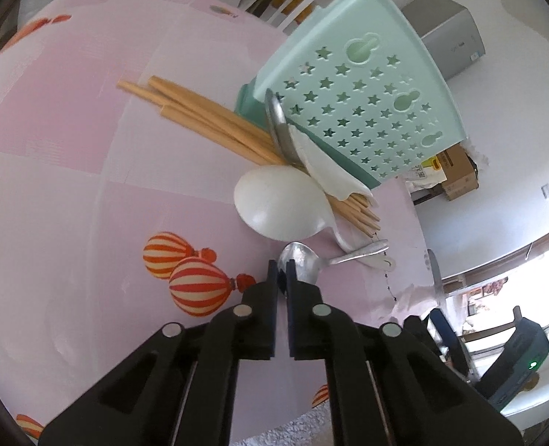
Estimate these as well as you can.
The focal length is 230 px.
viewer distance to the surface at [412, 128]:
16 centimeters
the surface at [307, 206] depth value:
13 centimeters
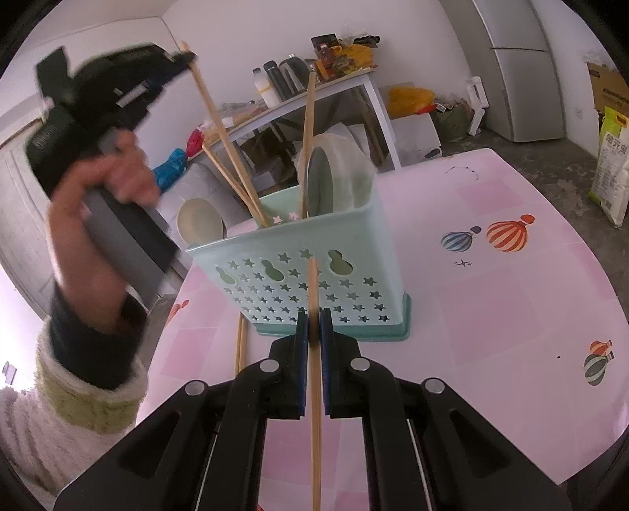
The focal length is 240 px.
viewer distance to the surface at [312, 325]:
11 centimeters
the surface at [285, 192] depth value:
21 centimeters
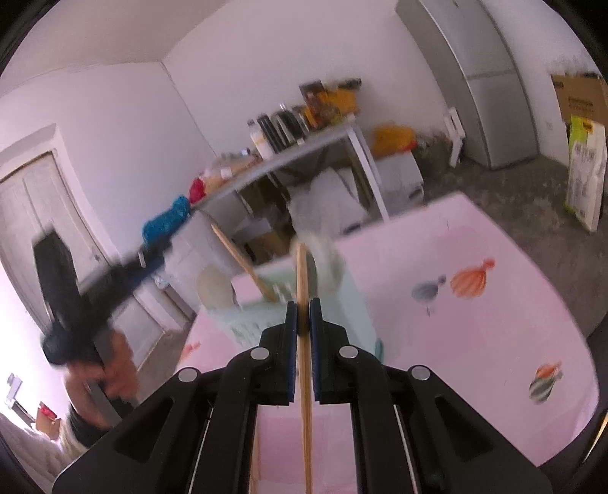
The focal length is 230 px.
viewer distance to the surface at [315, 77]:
171 centimeters
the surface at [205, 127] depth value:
226 centimeters
